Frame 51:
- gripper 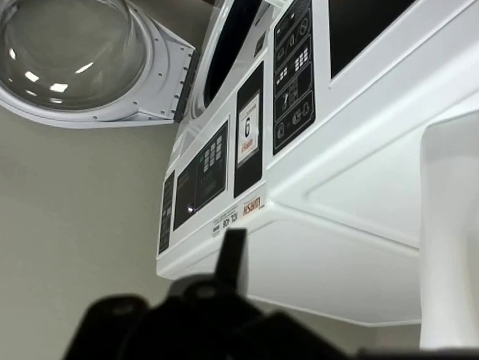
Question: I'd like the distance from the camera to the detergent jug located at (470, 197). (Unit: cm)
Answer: 31.4 centimeters, roughly.

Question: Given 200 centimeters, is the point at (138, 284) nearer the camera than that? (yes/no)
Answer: Yes

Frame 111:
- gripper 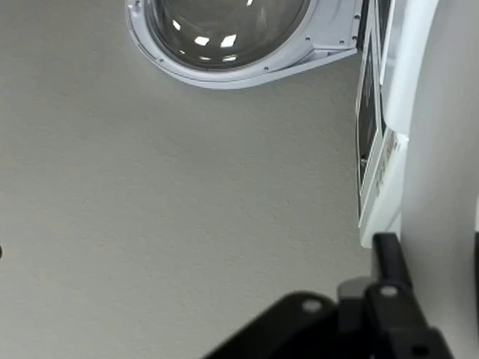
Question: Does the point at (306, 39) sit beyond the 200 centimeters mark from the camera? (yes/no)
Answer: No

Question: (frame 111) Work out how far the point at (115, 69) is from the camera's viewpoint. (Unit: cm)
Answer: 139.1 centimeters.

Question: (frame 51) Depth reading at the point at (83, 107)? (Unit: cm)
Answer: The point at (83, 107) sits about 130.7 centimeters away.

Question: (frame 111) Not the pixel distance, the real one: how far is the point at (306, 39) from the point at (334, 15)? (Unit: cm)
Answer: Somewhere around 8.4 centimeters.

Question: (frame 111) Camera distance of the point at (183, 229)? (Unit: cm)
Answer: 125.8 centimeters or so.

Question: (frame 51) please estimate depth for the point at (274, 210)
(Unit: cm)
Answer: 61.2 centimeters from the camera.

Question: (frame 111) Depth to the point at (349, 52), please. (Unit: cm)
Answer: Roughly 118.8 centimeters from the viewpoint.

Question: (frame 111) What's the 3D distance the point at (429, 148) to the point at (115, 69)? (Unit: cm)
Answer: It comes to 131.0 centimeters.

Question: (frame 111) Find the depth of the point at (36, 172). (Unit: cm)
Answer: 136.7 centimeters, roughly.

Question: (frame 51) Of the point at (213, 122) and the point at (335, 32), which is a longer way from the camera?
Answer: Probably the point at (213, 122).

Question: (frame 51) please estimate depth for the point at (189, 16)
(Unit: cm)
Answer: Close to 166.0 centimeters.

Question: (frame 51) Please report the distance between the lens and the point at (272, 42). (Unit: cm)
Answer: Around 64.7 centimeters.

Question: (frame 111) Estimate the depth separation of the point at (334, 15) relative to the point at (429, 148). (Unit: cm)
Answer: Approximately 103.2 centimeters.

